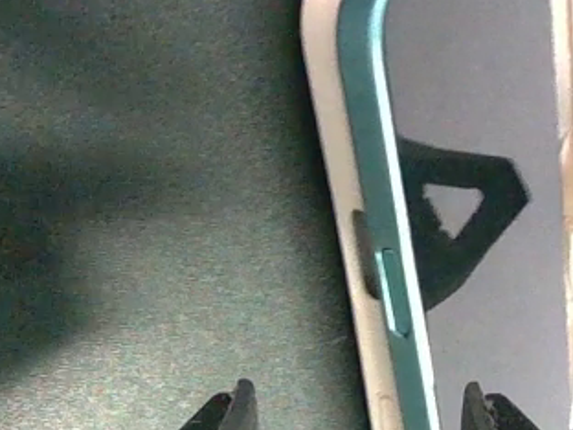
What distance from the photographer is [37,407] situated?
10.4 cm

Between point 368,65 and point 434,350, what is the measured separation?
55 mm

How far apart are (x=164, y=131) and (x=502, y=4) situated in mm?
66

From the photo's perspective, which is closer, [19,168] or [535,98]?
[19,168]

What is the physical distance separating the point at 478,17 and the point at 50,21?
0.229 feet

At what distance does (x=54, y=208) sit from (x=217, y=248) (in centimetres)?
2.9

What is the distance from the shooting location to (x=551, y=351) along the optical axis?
18.5cm

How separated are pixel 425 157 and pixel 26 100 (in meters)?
0.060

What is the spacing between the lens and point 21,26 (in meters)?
0.090

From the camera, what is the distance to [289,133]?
123mm

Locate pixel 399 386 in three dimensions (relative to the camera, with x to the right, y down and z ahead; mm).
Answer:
(21, 31, 132)

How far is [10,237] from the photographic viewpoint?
0.314 feet

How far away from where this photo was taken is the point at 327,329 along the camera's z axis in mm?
141

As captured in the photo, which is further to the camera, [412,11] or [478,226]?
[478,226]

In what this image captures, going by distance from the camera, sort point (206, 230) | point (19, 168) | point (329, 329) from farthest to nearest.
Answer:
1. point (329, 329)
2. point (206, 230)
3. point (19, 168)

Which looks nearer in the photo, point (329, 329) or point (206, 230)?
point (206, 230)

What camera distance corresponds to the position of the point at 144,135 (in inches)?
4.12

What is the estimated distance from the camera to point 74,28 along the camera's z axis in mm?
94

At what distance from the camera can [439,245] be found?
0.125 m

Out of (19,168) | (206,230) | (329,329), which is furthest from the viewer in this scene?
(329,329)

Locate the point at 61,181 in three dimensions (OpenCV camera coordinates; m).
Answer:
(-0.029, -0.005, 0.098)

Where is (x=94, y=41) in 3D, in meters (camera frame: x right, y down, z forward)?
(-0.025, -0.023, 0.096)

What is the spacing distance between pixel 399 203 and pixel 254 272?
0.029 meters
